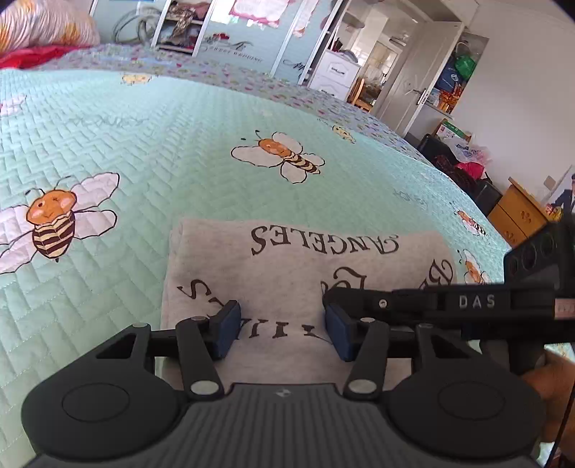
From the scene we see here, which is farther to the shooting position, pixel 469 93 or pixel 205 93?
pixel 469 93

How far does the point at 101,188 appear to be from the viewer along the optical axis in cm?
20.5

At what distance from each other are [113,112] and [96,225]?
278 mm

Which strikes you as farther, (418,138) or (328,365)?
(418,138)

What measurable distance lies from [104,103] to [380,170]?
0.594 m

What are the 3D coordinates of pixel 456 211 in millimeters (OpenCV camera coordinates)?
(497, -97, 649)

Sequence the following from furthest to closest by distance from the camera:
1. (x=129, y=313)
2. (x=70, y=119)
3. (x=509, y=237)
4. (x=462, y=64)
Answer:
(x=462, y=64)
(x=509, y=237)
(x=70, y=119)
(x=129, y=313)

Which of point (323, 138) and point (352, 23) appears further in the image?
point (352, 23)

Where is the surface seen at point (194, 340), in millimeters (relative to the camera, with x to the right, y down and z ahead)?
(-31, 33, 86)

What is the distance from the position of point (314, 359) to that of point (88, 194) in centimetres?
22.8

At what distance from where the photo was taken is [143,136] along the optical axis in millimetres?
300

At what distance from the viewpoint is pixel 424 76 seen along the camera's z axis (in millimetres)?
2101

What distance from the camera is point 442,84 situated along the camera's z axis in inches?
80.60

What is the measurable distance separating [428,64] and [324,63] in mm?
1214

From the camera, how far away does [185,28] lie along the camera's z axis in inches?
61.69

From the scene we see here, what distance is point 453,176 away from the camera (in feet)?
5.103

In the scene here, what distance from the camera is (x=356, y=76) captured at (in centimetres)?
205.7

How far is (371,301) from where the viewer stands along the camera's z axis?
0.152m

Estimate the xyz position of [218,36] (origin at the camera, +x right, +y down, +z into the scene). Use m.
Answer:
(-0.517, -1.674, 1.629)

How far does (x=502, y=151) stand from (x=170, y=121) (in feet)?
7.618

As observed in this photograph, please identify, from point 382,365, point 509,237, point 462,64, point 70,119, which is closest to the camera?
point 382,365

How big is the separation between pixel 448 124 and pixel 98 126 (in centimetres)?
252.4

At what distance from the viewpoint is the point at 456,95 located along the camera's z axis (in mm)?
1971
